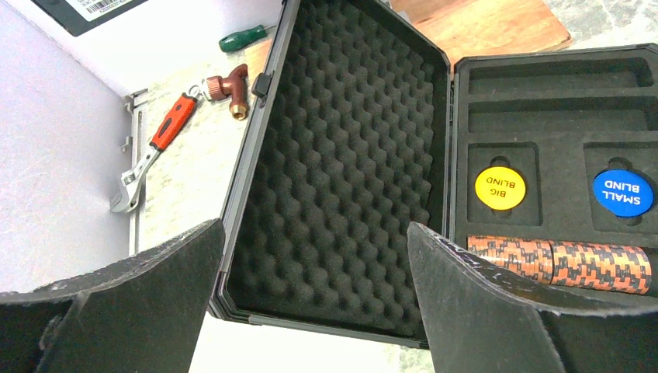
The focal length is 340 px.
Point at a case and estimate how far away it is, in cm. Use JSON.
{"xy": [380, 127], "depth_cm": 33.6}
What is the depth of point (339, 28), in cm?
33.7
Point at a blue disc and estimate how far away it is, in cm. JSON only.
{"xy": [622, 189], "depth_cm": 31.6}
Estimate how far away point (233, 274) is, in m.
0.210
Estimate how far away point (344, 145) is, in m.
0.297
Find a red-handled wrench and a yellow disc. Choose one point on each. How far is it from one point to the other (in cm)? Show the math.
Red-handled wrench: at (124, 202), depth ~ 53.8 cm
Yellow disc: at (499, 182), depth ~ 35.2 cm
Offset in the image plane ~ 51.1 cm
Depth offset = 53.8 - 35.2 = 18.6 cm
Straight-line distance = sqrt(offset in the image plane**2 + depth offset**2) = sqrt(51.1**2 + 18.6**2) = 54.4 cm
